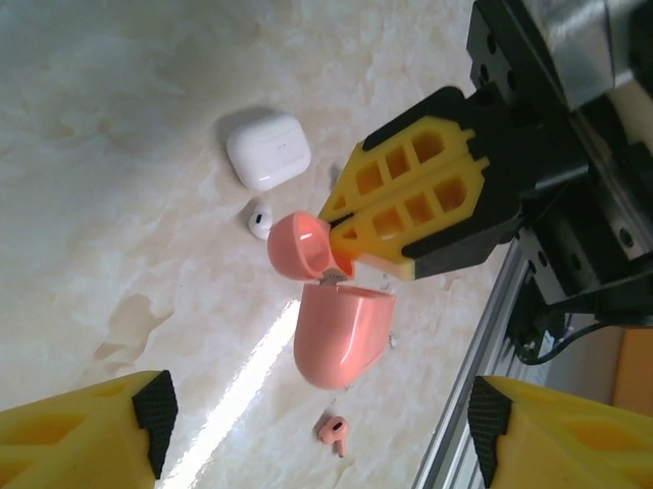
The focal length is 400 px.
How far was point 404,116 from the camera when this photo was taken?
0.467ft

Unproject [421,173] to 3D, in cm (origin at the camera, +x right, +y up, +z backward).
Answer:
(3.4, 2.5, -13.5)

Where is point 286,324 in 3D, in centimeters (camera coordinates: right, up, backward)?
(-2.4, -5.4, -28.2)

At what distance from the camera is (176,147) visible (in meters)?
0.243

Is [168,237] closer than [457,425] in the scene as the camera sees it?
Yes

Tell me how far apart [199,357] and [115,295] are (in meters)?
0.061

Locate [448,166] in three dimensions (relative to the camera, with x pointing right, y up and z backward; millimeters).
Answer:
(42, 27, -131)

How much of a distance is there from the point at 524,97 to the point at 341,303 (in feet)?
0.282

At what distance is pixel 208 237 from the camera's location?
0.825 ft

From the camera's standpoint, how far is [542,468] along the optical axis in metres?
0.064

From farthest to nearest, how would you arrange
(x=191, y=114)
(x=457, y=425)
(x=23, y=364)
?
(x=457, y=425) → (x=191, y=114) → (x=23, y=364)

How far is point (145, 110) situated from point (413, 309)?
27.0 centimetres

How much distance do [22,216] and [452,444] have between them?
0.396 m

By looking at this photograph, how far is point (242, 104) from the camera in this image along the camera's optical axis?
275 millimetres

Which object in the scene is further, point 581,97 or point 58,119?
point 58,119

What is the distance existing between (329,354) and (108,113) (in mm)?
192

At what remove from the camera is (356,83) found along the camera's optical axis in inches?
13.70

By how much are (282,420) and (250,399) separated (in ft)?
0.099

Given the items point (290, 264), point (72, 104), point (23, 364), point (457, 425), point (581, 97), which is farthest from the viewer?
point (457, 425)

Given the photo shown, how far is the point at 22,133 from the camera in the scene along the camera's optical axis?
19.5 centimetres

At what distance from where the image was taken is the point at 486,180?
0.123m

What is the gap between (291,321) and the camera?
28.5cm
